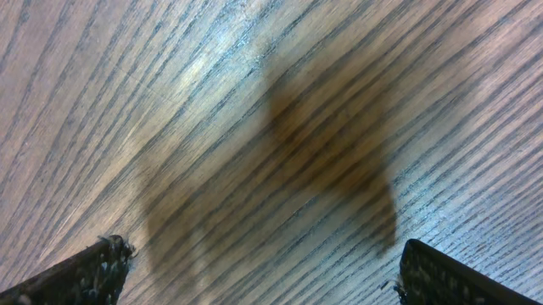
Could you figure out which of the surface at x=485, y=278 and the surface at x=106, y=105 is farther away? the surface at x=106, y=105
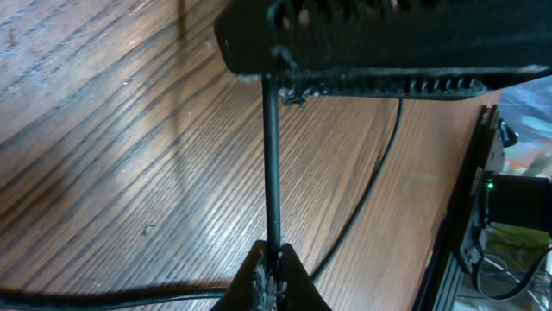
Could you figure out which of the surface at x=104, y=192 and the surface at x=279, y=47 is farther away? the surface at x=104, y=192
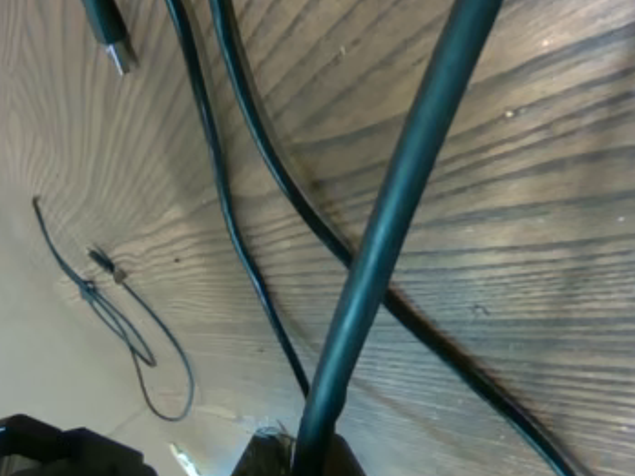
Could you figure out which of the surface at x=301, y=320 and the surface at x=176, y=316 is farther away? the surface at x=176, y=316
